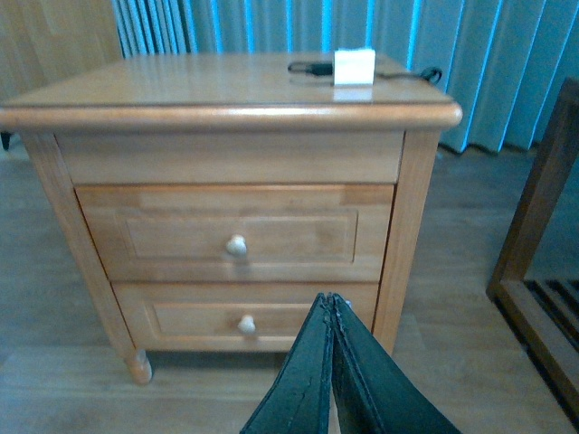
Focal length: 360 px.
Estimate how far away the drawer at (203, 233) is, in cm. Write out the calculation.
True size ~ 36.5 cm
Endpoints: (91, 233), (386, 233)
Size in pixels = 386 - 91 = 295 px
Depth = focal length * true size / size in pixels = 360 * 36.5 / 295 = 44.5 cm
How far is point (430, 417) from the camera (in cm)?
5.9
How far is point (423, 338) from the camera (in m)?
0.72
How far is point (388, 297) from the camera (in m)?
0.50
